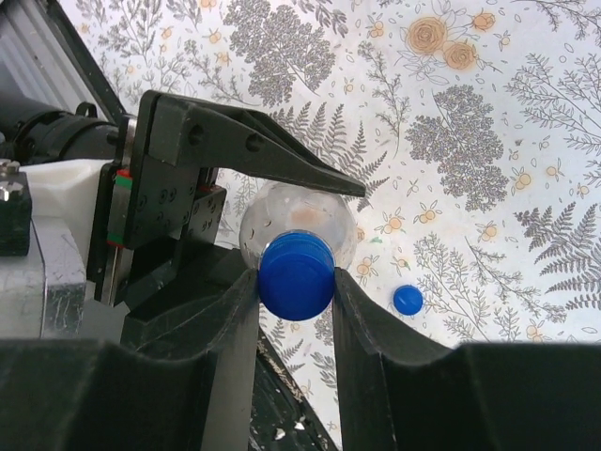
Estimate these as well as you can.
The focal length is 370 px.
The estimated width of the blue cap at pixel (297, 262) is 3 centimetres.
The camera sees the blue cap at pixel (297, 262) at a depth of 14 centimetres.
